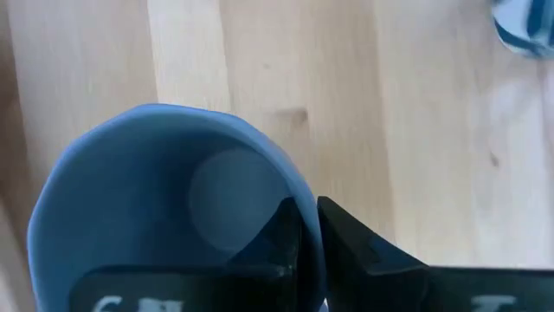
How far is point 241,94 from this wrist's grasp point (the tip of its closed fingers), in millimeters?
99

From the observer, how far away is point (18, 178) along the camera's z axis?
7.36 inches

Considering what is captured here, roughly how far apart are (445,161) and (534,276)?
0.158m

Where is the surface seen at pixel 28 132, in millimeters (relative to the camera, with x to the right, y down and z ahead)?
(-168, -18, 186)

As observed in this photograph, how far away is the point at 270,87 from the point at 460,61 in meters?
0.120

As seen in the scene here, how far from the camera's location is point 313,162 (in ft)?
0.585

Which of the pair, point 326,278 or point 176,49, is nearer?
point 326,278

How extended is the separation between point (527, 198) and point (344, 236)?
0.170 metres

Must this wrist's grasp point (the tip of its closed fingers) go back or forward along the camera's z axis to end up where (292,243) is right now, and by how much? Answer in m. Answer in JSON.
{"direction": "back", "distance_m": 0.041}

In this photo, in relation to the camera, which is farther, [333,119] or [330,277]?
[333,119]

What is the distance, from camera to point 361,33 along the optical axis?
0.577 ft

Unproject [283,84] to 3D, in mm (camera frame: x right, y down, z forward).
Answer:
(2, -47, 178)

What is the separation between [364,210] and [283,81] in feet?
0.318

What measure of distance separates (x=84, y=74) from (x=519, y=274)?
23.0 cm

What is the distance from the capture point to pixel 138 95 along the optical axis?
183mm

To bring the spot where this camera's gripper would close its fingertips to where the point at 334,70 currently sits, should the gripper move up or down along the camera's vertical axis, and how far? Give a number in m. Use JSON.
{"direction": "up", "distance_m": 0.075}

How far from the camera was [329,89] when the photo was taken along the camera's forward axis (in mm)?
177

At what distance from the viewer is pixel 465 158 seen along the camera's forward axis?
174 mm

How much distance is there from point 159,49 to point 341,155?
0.447 ft

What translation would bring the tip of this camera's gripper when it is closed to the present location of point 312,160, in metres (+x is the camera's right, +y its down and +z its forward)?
(0.010, -0.018, 0.069)

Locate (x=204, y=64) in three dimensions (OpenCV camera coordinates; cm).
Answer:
(-4.8, -6.1, 18.1)

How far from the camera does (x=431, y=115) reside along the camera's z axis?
17.5 cm

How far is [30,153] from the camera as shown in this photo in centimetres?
18.6

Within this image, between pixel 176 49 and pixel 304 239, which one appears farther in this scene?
pixel 176 49

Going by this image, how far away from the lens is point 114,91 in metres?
0.183
